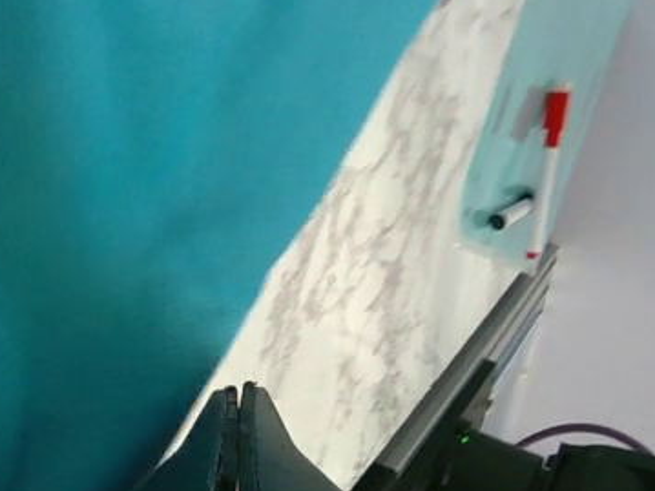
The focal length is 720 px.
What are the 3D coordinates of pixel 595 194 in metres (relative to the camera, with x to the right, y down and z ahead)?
(0.244, -0.045, 0.695)

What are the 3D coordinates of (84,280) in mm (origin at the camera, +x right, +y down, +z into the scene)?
(-38, 5, 107)

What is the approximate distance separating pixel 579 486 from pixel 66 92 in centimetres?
42.6

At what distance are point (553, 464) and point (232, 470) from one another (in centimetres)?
42.2

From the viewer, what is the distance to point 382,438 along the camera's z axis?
37.7 cm

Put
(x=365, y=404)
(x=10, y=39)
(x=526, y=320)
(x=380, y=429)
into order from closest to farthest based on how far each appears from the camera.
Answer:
(x=10, y=39) < (x=365, y=404) < (x=380, y=429) < (x=526, y=320)

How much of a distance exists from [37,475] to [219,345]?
0.046m

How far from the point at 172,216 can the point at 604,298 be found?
0.679m

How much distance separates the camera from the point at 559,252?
0.733 meters

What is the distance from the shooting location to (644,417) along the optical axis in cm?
74.0

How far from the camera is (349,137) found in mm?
158

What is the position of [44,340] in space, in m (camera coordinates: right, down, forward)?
(-0.042, 0.014, 0.103)

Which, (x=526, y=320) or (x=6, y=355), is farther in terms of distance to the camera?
(x=526, y=320)

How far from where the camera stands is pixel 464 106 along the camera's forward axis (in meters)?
0.330

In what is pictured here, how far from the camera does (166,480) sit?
0.089 m

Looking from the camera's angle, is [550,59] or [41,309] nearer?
[41,309]

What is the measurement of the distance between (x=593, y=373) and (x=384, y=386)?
480 mm

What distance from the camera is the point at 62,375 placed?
0.352 ft

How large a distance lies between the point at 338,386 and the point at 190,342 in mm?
167

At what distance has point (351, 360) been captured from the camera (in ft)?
0.976

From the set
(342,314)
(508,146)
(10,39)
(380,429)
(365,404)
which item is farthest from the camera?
(508,146)

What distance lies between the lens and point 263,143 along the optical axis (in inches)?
5.32

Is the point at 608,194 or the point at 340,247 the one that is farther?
the point at 608,194
